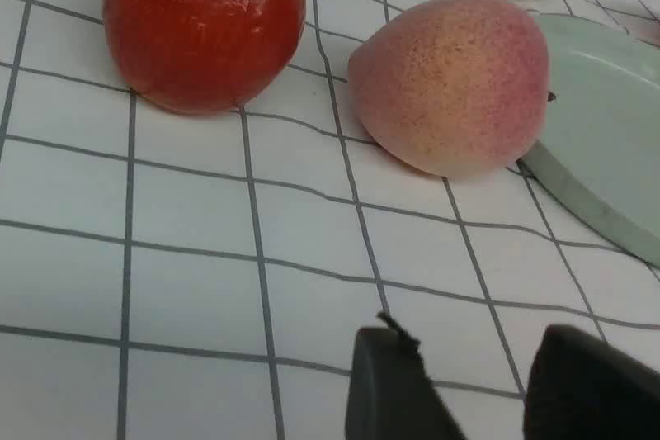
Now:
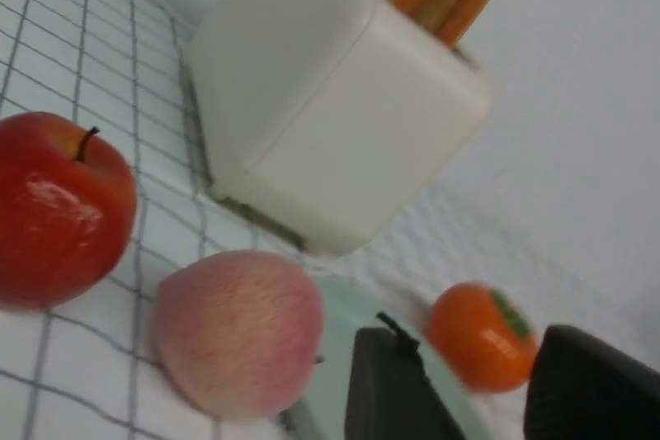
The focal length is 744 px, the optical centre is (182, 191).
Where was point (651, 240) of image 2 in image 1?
out of view
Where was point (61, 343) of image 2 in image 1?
[262, 138]
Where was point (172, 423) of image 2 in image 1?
[396, 195]
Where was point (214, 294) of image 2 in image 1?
[417, 50]
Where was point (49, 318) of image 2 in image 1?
[243, 117]
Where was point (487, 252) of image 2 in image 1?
out of view
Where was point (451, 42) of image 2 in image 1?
out of view
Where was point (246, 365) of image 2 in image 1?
[468, 117]
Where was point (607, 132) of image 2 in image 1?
out of view
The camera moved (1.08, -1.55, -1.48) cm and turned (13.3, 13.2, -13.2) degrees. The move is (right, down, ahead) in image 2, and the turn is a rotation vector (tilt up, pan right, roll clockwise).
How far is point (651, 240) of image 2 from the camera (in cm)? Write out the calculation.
Same point in image 1: out of view, so can't triangulate
Depth by eye ≈ 97.6 cm
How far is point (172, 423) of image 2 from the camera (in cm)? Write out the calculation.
Same point in image 1: (396, 195)
Lens distortion: small
With the camera's turn undone = (396, 195) rotated by (-13.3, -13.2, 13.2) degrees = (197, 397)
Shift in y = 397 - 423 = -26 px
Pixels from centre = 397 - 191 = 206 px
Depth = (focal length · move down - pixels from centre · move ahead) / shift = (744 · (-1.55) - 206 · (-1.48)) / (-26) = (-1153.2 - (-304.88)) / (-26) = -848.32 / (-26) = 32.6 cm
